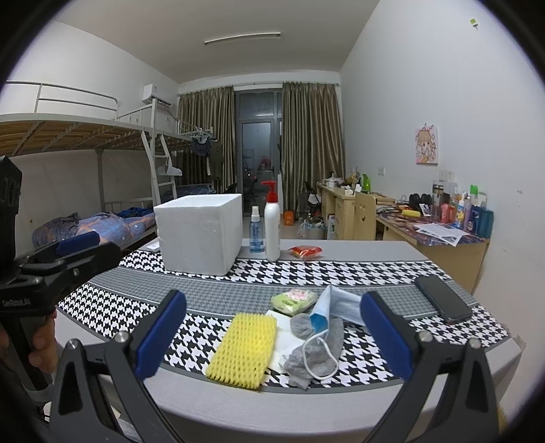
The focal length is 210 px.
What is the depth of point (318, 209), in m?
3.31
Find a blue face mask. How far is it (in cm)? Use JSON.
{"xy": [336, 306], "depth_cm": 28.9}
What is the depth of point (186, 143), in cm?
295.2
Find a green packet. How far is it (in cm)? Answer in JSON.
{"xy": [295, 300], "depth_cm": 35.3}
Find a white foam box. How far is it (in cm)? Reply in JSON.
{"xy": [201, 233], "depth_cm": 42.8}
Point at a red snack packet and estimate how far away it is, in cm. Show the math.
Pixel: (306, 253)
Endpoints: (291, 252), (321, 252)
Apparent size = 321 − 291 = 30 px
Actual size ≈ 8.0 cm
Depth = focal length × actual size ÷ apparent size = 210 × 8.0 ÷ 30 = 56.0 cm
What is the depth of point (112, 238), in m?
1.17
